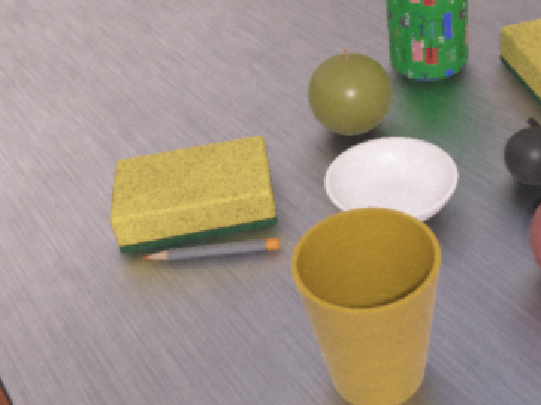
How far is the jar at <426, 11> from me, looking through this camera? 648 mm
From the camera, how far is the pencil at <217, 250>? 561 mm
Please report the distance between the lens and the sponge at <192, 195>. 570 mm
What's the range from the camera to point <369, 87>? 610 mm
